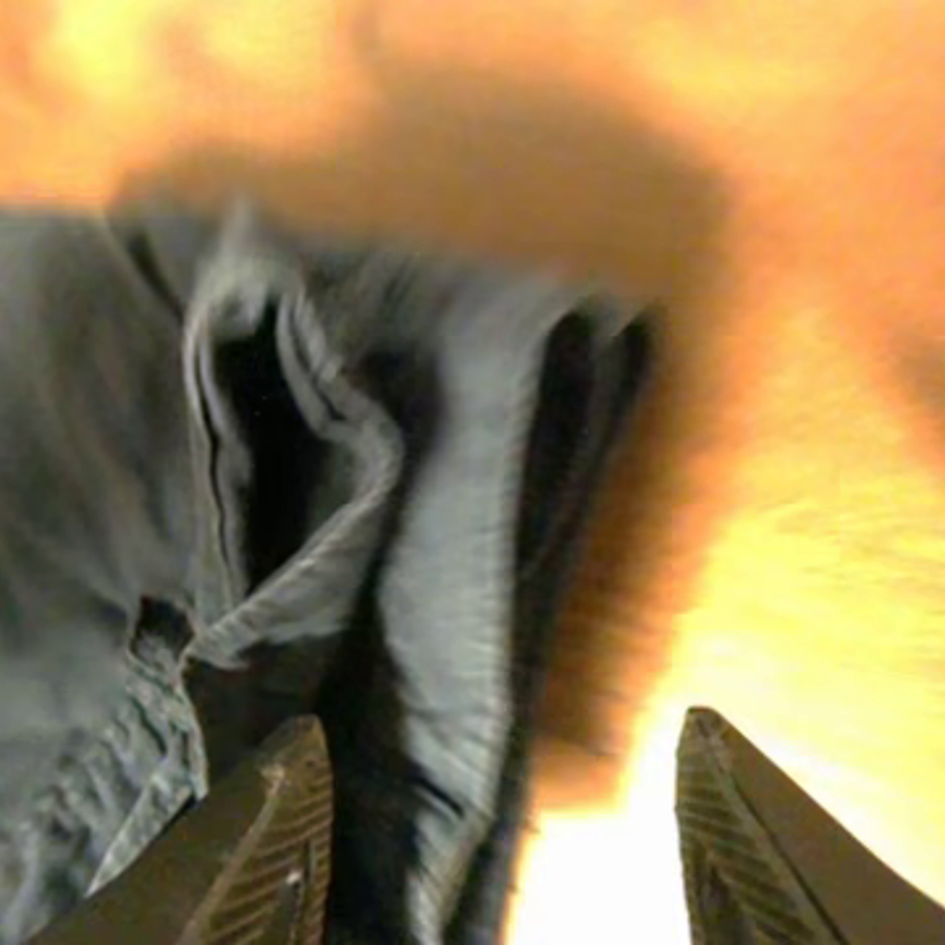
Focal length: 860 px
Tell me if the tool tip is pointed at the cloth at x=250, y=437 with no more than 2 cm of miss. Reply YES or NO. NO
